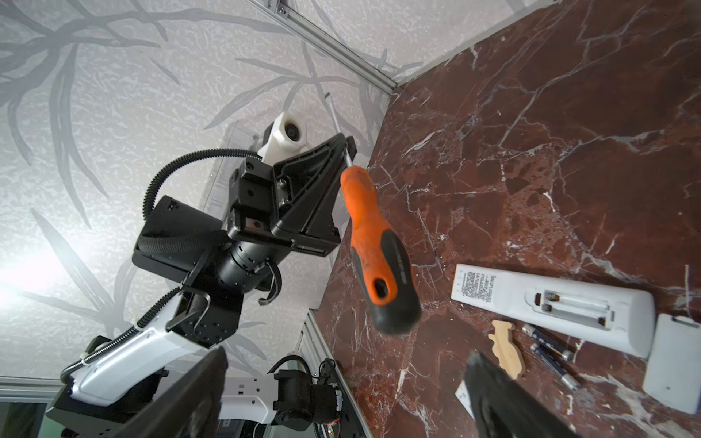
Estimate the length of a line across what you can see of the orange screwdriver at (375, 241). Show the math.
Actual size ≈ 2.4 cm
Edge pixels: (351, 250), (396, 235)
Size in pixels = √((396 - 351)² + (250 - 235)²) = 47 px
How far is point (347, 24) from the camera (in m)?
0.624
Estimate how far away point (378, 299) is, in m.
0.106
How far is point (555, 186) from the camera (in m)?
0.291
